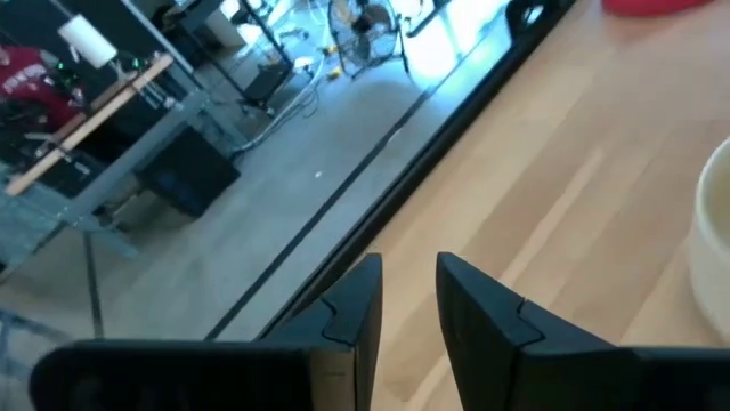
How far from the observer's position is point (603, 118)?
37.3 cm

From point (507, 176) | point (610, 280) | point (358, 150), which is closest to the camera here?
point (610, 280)

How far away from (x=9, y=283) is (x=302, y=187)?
362.7 cm

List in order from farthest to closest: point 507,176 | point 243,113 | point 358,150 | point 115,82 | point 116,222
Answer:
point 243,113 → point 116,222 → point 115,82 → point 358,150 → point 507,176

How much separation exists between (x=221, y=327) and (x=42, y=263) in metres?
3.114

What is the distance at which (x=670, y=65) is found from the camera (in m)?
0.374

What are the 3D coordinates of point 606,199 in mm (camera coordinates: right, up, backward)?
(205, 8, -317)

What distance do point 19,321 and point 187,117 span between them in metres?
2.115

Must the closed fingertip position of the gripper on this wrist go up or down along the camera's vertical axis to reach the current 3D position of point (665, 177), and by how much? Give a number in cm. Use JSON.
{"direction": "up", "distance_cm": 4.5}

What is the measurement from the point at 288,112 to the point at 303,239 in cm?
152.1

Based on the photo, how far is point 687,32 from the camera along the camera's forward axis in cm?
39.1

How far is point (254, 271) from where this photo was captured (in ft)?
6.330

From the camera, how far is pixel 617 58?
417 millimetres

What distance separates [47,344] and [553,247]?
3.375 meters

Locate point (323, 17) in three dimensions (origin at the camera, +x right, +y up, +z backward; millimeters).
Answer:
(-480, 2026, -3906)

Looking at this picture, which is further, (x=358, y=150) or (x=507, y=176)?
(x=358, y=150)

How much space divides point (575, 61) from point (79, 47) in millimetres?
2805

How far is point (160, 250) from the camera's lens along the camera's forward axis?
8.561 ft

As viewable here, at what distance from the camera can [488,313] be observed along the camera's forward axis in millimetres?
70

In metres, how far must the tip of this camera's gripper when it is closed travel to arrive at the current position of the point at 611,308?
0.230

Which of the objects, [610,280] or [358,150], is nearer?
[610,280]

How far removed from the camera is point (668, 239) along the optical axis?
273 millimetres

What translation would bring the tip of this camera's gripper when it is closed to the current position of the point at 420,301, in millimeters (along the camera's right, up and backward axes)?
(38, -67, -233)

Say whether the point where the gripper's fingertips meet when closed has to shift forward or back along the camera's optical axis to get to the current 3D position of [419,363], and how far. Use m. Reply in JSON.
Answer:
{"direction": "forward", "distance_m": 0.196}

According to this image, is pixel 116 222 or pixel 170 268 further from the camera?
pixel 116 222

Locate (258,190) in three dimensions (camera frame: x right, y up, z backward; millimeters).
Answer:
(-736, 124, -2469)

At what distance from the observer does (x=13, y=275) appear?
3807mm
